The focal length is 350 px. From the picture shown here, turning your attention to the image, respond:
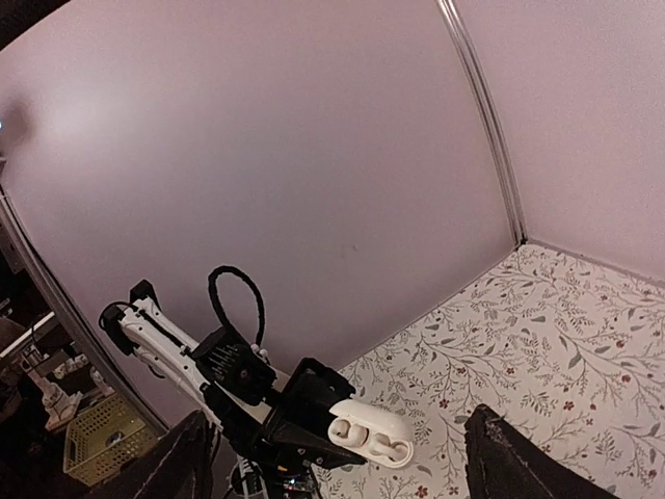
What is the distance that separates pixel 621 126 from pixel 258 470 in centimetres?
89.5

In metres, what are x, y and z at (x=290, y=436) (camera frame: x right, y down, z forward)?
(-0.034, 0.148, 0.250)

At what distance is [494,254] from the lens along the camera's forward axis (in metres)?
0.881

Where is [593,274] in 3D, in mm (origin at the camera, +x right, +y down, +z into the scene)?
(546, 58, 606)

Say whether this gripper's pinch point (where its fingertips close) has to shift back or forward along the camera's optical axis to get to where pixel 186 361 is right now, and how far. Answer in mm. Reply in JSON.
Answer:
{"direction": "forward", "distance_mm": 329}

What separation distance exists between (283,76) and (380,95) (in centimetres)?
20.6

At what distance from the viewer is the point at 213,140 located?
0.599m

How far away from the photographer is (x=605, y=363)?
43.0 cm

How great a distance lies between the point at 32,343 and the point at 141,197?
1.563ft

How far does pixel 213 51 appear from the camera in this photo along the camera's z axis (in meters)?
0.555

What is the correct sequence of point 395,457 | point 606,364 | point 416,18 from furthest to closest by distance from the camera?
point 416,18 > point 606,364 > point 395,457

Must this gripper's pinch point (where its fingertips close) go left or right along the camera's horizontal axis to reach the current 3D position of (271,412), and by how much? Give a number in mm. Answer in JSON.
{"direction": "left", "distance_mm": 56}

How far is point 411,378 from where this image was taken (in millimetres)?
614

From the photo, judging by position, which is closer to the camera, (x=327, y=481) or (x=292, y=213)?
(x=327, y=481)

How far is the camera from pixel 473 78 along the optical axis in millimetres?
726

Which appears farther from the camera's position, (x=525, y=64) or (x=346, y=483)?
(x=525, y=64)

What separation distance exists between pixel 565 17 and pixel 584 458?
2.272ft

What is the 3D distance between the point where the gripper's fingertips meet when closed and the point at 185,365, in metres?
0.393

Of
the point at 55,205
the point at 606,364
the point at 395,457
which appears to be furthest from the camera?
the point at 55,205

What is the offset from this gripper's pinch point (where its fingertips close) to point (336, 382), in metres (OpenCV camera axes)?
(0.001, 0.073, 0.221)

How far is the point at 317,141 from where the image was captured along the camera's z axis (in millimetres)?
665

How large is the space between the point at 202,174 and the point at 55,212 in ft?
0.992

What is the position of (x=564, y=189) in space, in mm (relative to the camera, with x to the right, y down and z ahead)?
(508, -126, 660)

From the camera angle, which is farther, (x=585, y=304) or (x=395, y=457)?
(x=585, y=304)

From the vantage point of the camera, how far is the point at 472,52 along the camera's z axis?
69.5 centimetres

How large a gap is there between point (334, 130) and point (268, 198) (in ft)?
0.603

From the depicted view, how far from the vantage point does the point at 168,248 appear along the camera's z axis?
618 mm
